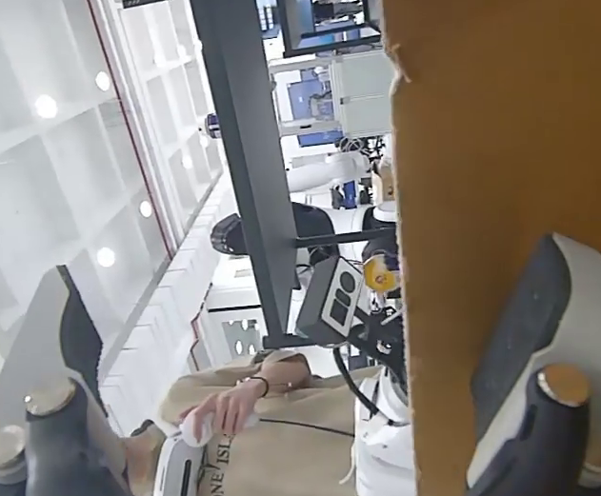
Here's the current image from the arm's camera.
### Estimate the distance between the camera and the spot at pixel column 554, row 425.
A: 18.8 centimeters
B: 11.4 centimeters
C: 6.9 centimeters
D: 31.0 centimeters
C

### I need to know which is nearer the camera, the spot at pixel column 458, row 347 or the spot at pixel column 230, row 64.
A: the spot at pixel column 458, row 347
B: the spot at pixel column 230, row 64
A

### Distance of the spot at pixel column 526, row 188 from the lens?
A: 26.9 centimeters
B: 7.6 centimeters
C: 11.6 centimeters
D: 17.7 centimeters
C

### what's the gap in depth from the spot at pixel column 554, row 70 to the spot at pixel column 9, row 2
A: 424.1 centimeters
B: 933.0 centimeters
A

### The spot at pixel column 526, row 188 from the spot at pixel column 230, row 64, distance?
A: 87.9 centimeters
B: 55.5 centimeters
B

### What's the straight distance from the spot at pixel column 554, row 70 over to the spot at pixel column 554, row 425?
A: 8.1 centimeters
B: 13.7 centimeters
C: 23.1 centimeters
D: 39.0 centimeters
A

